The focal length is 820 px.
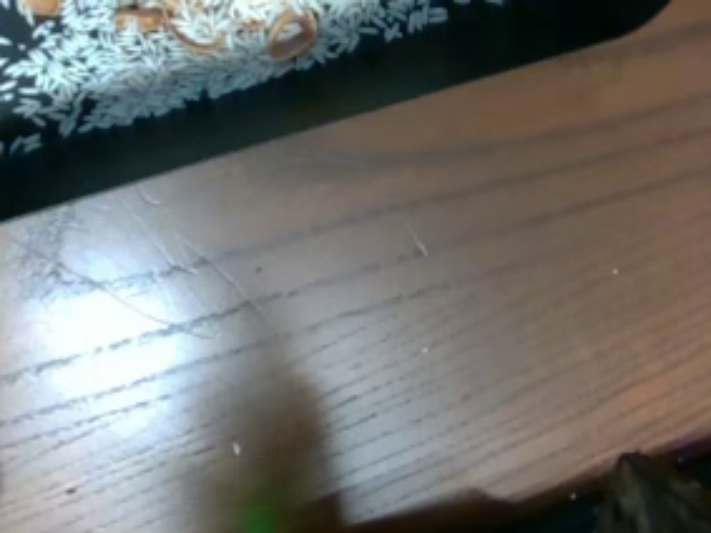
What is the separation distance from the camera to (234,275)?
0.295 m

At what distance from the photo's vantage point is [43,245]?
274 mm

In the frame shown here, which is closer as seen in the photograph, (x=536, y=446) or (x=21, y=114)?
(x=21, y=114)

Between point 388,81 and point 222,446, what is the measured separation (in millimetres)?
157

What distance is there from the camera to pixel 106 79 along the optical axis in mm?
252

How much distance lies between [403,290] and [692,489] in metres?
0.222

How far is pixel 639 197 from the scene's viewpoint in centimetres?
31.5

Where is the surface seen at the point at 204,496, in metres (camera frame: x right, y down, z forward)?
(-0.062, 0.094, 0.332)

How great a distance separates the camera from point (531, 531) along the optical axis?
1.178 feet

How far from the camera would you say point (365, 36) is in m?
0.265

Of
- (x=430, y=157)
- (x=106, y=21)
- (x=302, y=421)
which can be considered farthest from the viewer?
(x=302, y=421)

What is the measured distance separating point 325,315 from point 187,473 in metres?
0.088

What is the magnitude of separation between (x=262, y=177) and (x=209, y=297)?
0.050m

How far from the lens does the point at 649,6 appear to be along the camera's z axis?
0.246 meters

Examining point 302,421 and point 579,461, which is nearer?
point 302,421

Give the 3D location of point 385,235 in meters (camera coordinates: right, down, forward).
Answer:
(0.009, -0.011, 0.301)

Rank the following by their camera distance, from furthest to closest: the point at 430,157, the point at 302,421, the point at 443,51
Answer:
the point at 302,421 > the point at 430,157 > the point at 443,51

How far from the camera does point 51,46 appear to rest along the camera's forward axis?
24.4 centimetres

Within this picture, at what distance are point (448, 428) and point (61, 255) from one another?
0.167 meters

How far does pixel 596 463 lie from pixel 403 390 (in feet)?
0.300

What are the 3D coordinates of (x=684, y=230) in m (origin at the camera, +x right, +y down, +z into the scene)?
(0.116, -0.014, 0.325)

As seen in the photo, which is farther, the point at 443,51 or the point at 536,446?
the point at 536,446

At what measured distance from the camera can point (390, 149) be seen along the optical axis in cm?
28.8
